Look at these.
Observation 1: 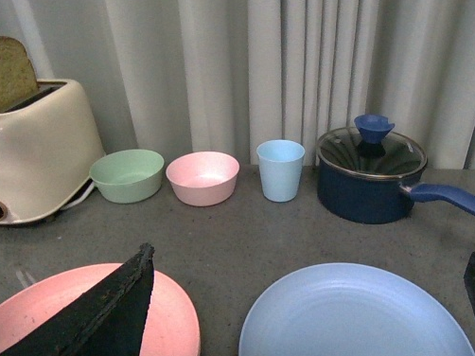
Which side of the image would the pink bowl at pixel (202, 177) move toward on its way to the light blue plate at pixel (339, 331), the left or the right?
Right
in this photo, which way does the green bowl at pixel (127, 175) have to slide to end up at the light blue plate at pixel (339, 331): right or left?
Right
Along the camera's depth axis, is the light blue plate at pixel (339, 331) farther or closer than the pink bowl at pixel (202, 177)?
Closer
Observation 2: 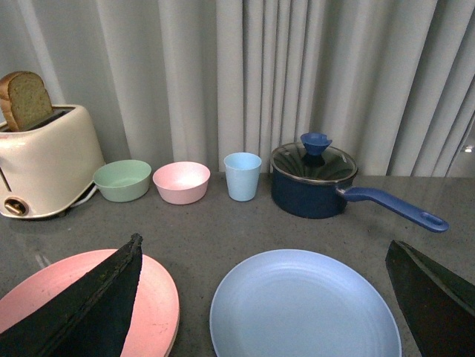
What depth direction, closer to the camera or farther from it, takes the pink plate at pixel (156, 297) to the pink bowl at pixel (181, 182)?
Farther
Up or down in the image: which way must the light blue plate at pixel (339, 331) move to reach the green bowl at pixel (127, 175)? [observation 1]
Up
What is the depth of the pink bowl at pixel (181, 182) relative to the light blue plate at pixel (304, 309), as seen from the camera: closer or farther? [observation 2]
Farther
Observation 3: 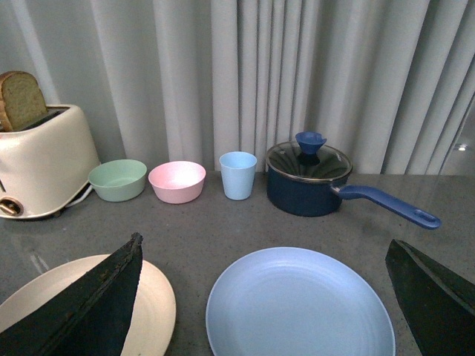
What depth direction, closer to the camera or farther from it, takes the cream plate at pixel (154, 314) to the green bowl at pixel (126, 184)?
Farther
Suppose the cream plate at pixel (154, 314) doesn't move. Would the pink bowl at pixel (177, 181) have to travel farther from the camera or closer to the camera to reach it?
Closer
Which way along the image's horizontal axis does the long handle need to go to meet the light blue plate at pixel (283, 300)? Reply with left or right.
Left
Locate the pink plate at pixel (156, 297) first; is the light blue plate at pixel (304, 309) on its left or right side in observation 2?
Right
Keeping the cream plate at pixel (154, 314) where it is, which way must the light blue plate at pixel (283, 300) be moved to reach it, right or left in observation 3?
Left
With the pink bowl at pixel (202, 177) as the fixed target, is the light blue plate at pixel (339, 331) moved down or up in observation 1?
Up
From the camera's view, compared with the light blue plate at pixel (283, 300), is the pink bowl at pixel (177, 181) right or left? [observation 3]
Left
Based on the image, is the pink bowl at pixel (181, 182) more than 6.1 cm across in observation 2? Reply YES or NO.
YES
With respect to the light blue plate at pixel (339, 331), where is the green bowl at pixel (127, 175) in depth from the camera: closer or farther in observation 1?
Farther
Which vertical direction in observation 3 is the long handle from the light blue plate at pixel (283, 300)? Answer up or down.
Up
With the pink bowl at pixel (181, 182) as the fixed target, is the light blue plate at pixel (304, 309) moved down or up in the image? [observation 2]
Up
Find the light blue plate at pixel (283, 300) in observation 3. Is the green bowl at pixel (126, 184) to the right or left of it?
Left
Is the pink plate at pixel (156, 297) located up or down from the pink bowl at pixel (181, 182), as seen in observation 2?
Down
